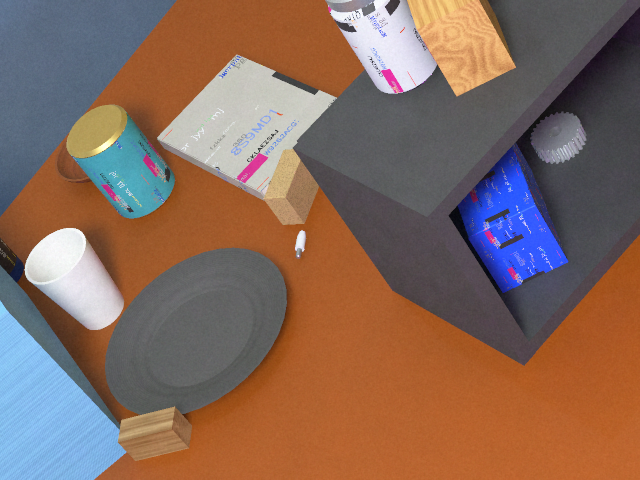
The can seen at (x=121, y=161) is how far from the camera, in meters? About 1.91 meters
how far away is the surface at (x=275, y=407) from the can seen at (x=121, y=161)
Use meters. About 0.36 meters
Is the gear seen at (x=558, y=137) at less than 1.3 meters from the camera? No
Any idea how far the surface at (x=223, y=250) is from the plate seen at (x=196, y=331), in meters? About 0.09 meters
